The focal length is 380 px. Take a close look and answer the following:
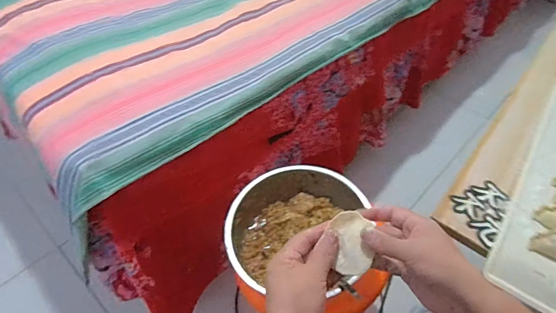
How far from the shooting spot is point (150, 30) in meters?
0.713

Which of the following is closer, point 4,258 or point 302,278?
point 302,278

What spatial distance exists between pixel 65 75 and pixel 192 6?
28.1cm

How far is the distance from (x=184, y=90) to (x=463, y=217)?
0.509 metres

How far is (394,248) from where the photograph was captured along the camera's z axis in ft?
1.166

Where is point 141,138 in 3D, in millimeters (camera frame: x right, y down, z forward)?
(-199, -28, 586)

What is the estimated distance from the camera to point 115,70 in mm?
630

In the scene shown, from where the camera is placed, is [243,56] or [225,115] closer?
[225,115]

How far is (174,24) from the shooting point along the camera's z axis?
739 millimetres

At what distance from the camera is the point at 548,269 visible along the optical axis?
364mm

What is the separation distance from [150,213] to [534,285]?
54.0 cm

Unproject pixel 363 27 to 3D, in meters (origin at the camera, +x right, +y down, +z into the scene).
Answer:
(0.184, -0.275, 0.779)

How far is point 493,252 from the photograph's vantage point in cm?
38.4

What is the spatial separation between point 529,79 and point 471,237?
1.103 ft

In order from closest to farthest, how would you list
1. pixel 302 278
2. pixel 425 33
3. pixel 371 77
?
pixel 302 278, pixel 371 77, pixel 425 33

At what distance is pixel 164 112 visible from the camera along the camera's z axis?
59.8 centimetres

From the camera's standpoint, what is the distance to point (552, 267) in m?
0.364

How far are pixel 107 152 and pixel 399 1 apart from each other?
693 millimetres

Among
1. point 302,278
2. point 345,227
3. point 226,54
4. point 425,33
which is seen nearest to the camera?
point 302,278

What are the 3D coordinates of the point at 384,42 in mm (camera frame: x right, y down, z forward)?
(257, -273, 867)

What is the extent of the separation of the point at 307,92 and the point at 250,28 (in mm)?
169

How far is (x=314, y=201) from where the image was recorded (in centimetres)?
65.4

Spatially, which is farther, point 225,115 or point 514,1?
point 514,1
